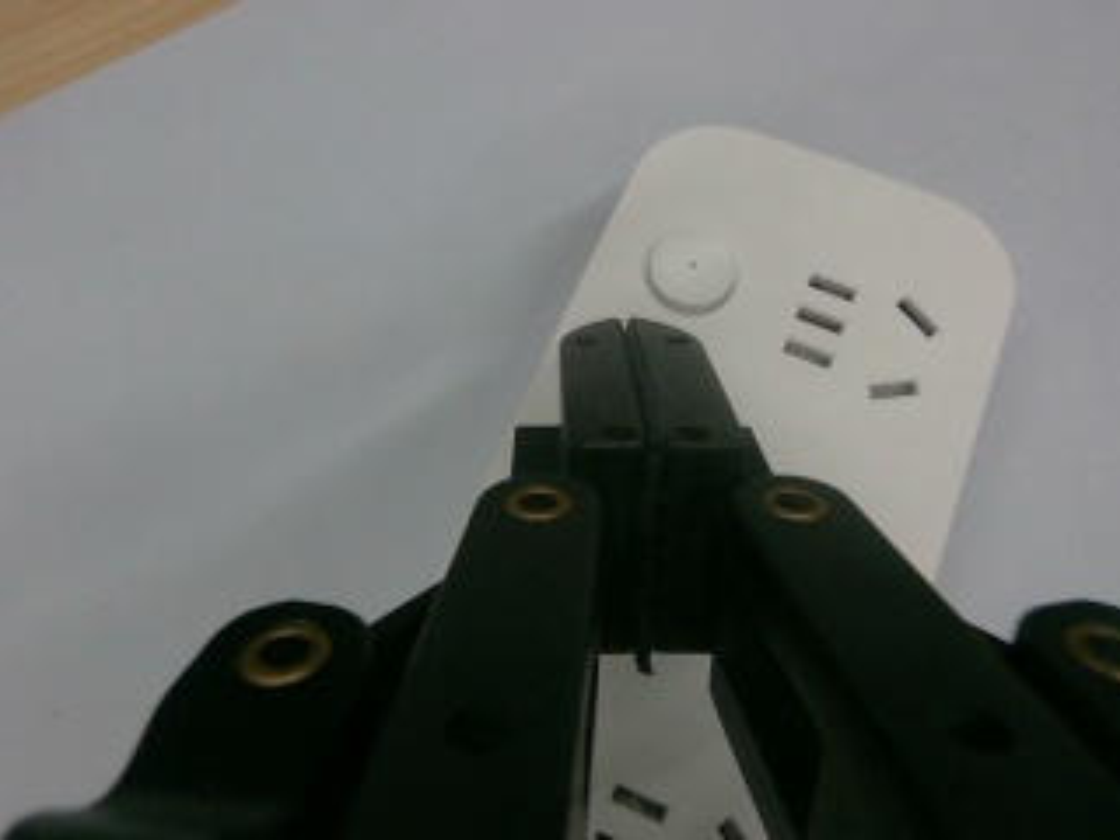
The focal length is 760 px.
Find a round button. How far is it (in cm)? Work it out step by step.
Pixel: (694, 267)
Edge pixels: (649, 274), (736, 274)
Size in pixels = 736 - 649 = 87 px
Real size ≈ 1.4 cm
Depth = focal length * real size / size in pixels = 760 * 1.4 / 87 = 12.2 cm
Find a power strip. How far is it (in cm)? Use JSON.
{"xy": [859, 369], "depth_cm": 12.2}
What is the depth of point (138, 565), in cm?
14.5
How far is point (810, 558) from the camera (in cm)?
6.9
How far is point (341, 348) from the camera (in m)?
0.158
